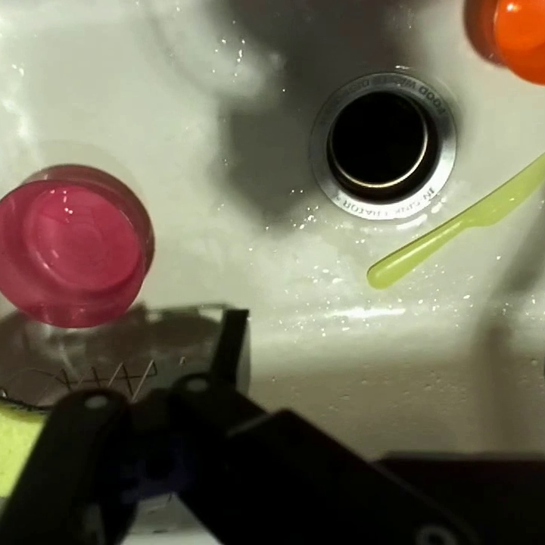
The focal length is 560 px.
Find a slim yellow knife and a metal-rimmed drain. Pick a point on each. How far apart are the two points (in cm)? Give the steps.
Slim yellow knife: at (483, 214), depth ≈ 44.6 cm
Metal-rimmed drain: at (385, 135), depth ≈ 43.4 cm
Gap in the image plane ≈ 10.1 cm
Depth gap = 44.6 - 43.4 = 1.2 cm
Distance = sqrt(gap in the image plane^2 + depth gap^2) = sqrt(10.1^2 + 1.2^2) = 10.2 cm
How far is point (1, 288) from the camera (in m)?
0.430
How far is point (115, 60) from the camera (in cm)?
40.8
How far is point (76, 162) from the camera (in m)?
0.437
